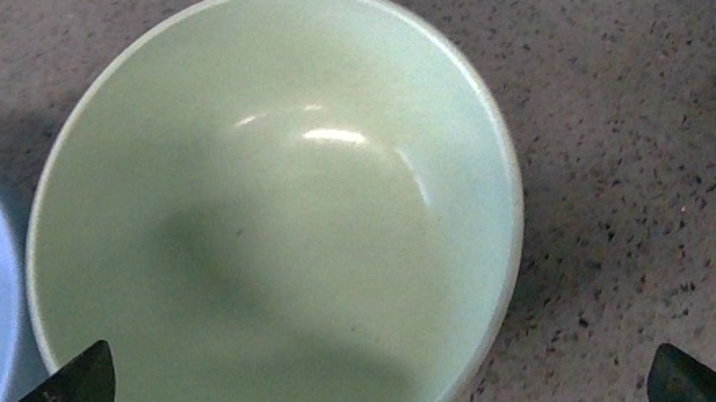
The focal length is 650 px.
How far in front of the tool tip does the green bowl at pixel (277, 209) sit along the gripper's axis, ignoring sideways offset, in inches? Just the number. 4.6
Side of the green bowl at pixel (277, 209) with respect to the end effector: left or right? left
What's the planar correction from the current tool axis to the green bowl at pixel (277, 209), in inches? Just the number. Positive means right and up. [-0.8, -1.6]
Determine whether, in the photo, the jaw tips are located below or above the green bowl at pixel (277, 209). below
